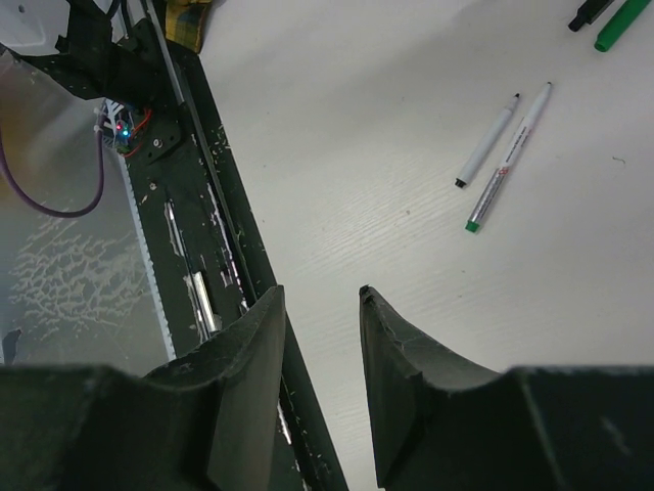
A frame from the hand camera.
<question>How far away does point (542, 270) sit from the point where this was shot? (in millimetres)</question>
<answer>304mm</answer>
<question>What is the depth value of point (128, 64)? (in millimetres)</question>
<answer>456mm</answer>
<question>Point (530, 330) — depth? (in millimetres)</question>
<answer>304mm</answer>
